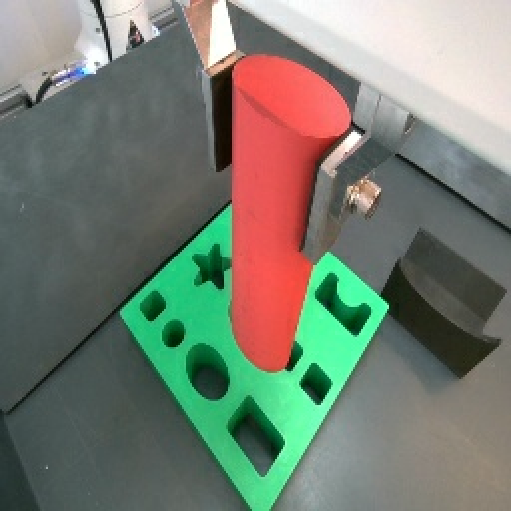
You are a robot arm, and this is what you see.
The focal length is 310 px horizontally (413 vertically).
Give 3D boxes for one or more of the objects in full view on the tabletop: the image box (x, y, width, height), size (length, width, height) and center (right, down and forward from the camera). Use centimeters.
- black curved block: [383, 230, 122, 147]; [11.8, 10.3, 6.2]; [24.5, 3.9, 40.9] cm

